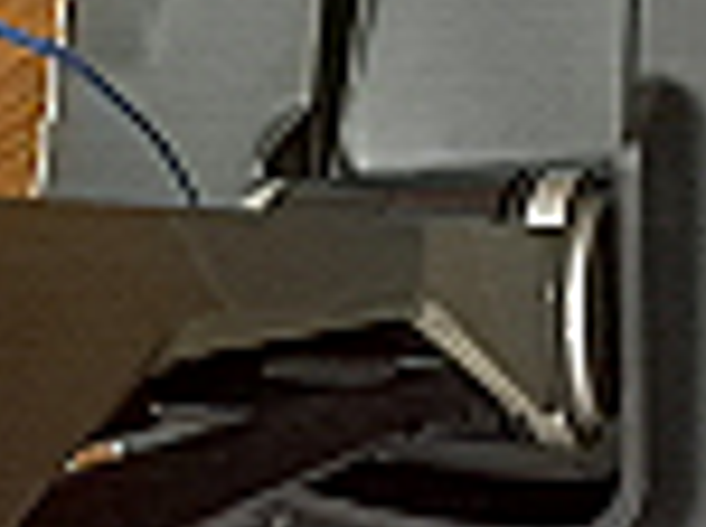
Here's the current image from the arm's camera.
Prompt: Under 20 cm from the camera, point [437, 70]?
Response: Nope

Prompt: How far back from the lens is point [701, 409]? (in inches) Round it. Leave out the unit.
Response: 15

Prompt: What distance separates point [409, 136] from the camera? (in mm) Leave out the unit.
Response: 496

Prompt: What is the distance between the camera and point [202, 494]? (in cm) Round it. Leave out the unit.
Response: 20

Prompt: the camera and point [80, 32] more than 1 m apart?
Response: Nope

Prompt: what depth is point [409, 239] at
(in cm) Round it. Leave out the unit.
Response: 26

